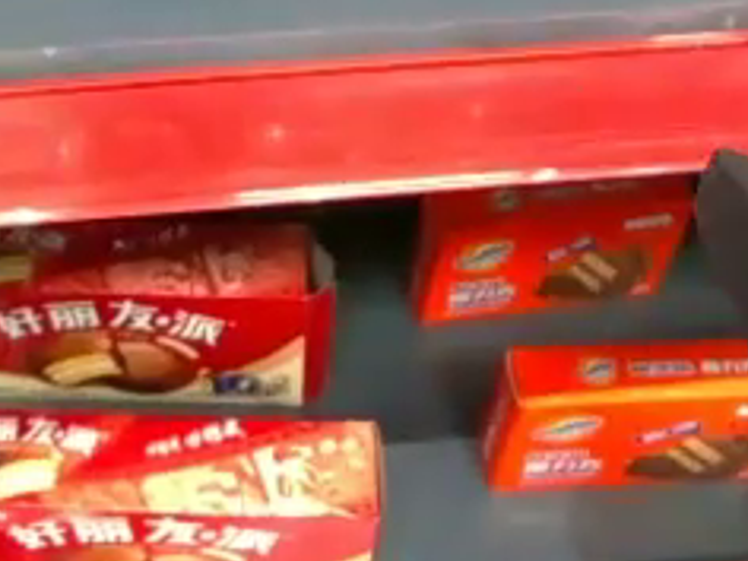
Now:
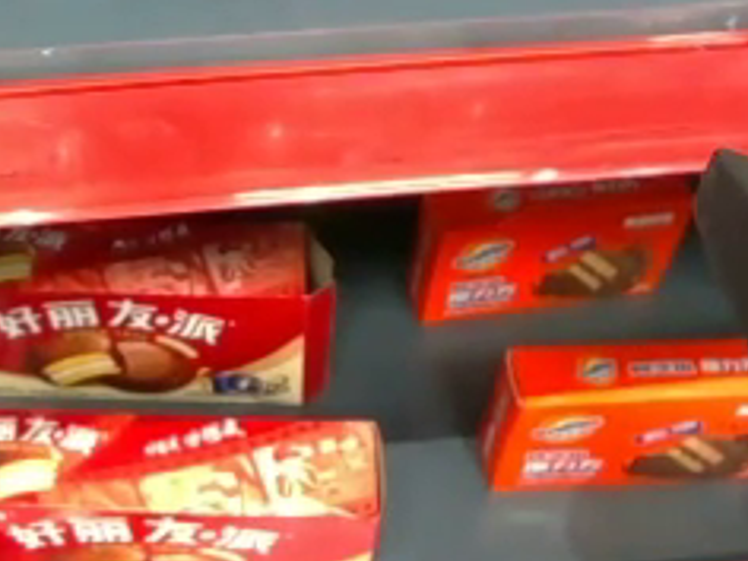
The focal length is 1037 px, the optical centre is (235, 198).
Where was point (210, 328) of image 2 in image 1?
[211, 328]
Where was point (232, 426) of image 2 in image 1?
[233, 426]
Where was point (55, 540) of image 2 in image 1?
[56, 540]
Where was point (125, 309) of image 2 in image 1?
[126, 309]
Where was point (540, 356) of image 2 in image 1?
[540, 356]
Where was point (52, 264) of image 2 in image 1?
[53, 265]
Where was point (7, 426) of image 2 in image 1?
[9, 426]
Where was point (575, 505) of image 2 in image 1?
[575, 505]
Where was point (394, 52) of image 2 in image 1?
[395, 52]
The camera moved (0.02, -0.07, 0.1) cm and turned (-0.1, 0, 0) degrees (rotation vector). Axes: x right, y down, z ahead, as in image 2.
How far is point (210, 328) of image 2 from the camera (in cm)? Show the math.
Match in image 1: (211, 328)
Lens distortion: small
Corrected for the turn = (211, 328) rotated by (0.1, 0, 0) degrees = (211, 326)
Disparity in y = 326 - 328 = -2 px, too small to triangulate
Depth ≈ 59.0 cm
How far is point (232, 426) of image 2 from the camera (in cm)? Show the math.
Match in image 1: (233, 426)
Lens distortion: small
Corrected for the turn = (233, 426) rotated by (0.1, 0, 0) degrees = (233, 424)
Disparity in y = 424 - 426 = -2 px, too small to triangulate
Depth ≈ 51.2 cm
